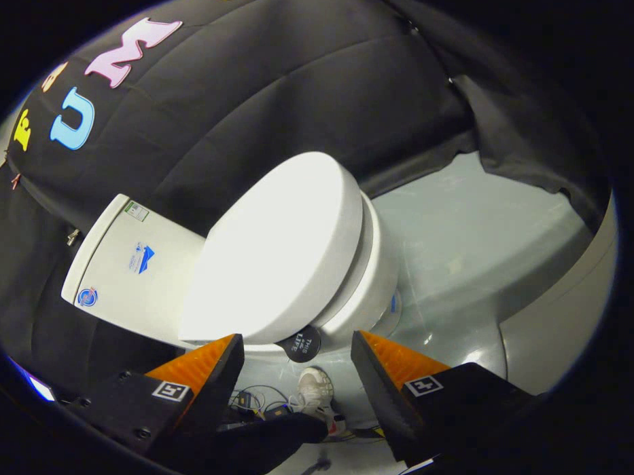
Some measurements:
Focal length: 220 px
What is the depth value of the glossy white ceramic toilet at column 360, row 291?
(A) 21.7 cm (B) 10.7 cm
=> A
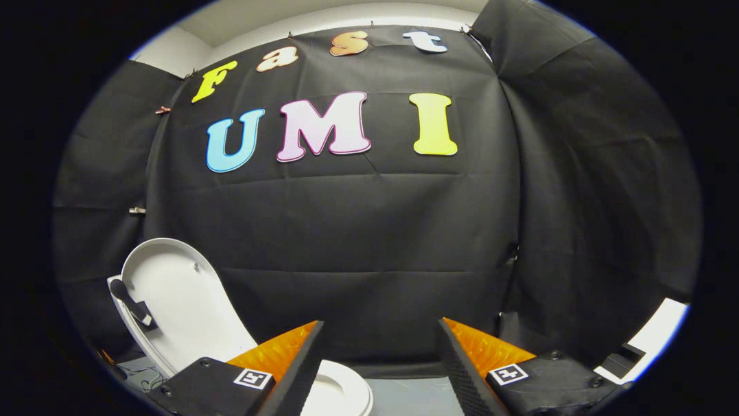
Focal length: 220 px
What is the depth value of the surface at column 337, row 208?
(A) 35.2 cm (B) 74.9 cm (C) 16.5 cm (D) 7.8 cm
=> B
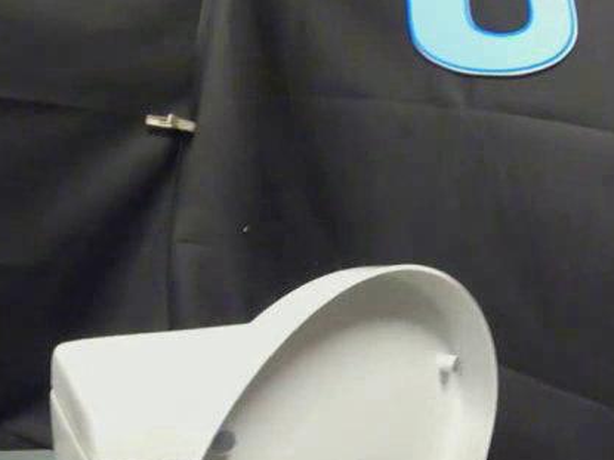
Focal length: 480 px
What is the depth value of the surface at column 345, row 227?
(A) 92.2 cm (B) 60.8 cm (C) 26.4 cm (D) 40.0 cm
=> A
